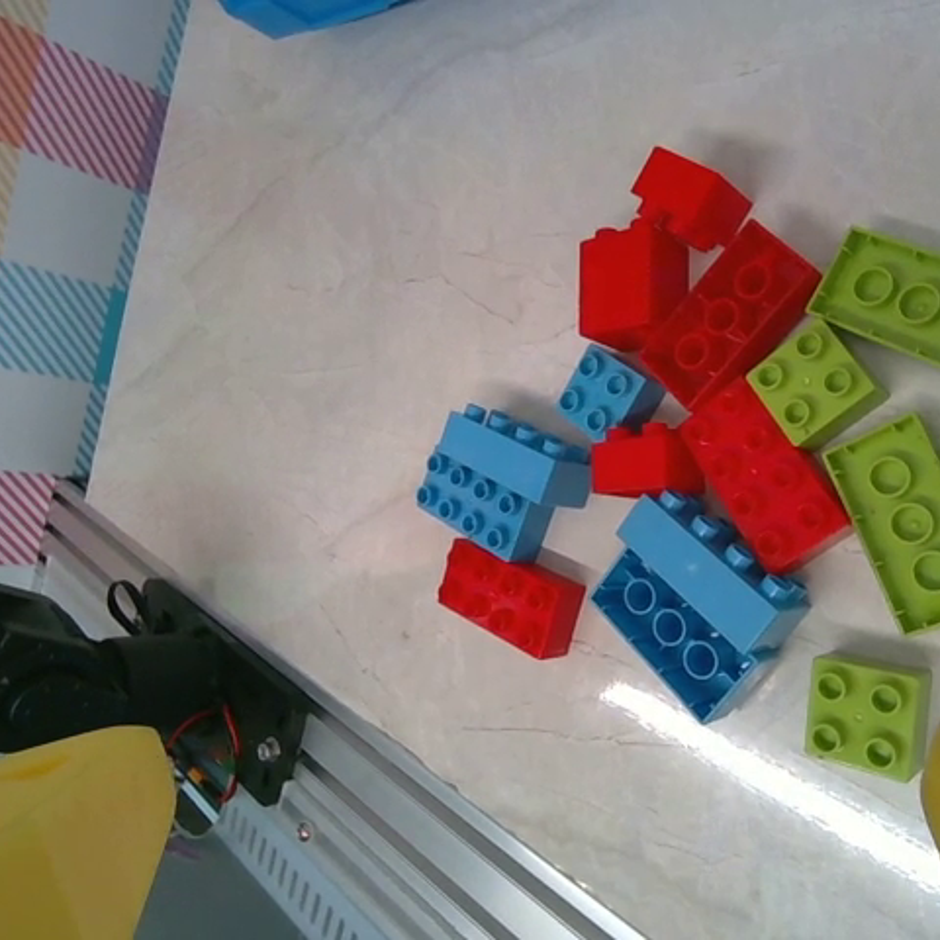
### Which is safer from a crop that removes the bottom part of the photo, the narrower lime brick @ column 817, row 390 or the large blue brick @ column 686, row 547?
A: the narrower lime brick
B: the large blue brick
A

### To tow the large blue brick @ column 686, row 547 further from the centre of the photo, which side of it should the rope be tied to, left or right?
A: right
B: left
A

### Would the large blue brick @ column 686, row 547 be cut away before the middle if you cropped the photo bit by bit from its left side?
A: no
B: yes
A

